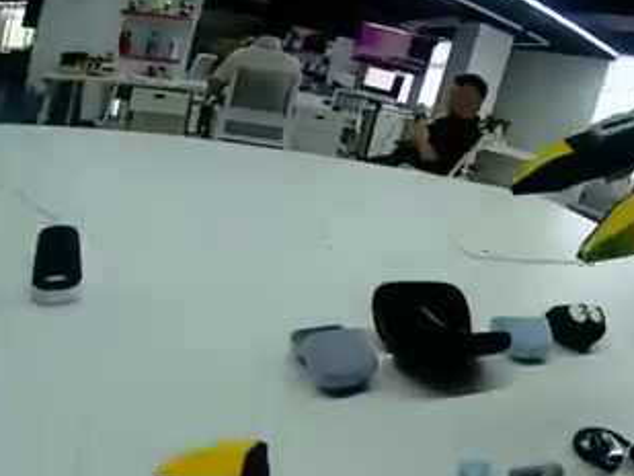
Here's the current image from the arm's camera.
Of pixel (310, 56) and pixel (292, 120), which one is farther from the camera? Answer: pixel (310, 56)
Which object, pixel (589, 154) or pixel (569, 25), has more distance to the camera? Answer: pixel (569, 25)
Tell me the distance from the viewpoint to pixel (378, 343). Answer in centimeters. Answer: 33 cm
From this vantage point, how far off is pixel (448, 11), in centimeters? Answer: 579 cm
